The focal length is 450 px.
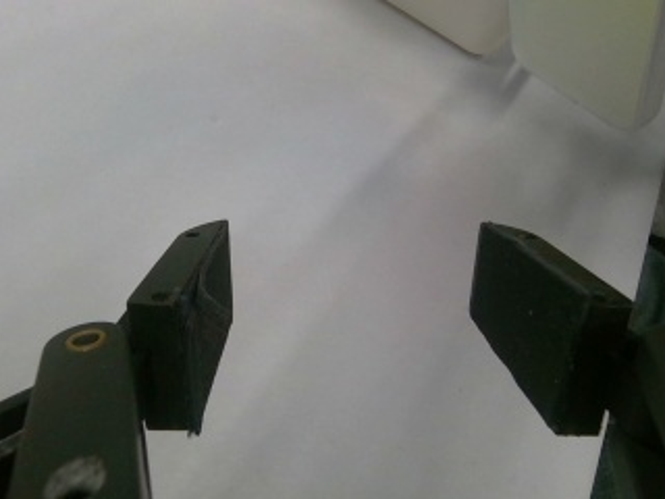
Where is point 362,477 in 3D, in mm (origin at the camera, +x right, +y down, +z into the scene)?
(12, 89, 177)

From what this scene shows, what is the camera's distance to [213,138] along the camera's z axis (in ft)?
0.774

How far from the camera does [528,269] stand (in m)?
0.090

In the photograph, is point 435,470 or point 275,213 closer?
point 435,470

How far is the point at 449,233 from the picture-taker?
25.0 cm

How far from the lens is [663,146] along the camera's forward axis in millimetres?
349

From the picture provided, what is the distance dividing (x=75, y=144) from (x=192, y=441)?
0.491 feet

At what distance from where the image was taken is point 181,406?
7.3cm

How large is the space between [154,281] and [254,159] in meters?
0.170

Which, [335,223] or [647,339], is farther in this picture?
[335,223]

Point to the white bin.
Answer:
(584, 48)

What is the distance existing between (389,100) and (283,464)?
0.219 metres

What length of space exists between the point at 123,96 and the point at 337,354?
6.84 inches

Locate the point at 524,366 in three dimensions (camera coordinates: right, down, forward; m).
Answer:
(0.037, 0.023, 0.090)

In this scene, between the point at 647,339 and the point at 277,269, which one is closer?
the point at 647,339

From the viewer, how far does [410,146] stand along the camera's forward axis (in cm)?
27.4

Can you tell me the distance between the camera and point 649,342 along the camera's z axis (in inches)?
2.75

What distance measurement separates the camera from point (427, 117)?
0.291 meters
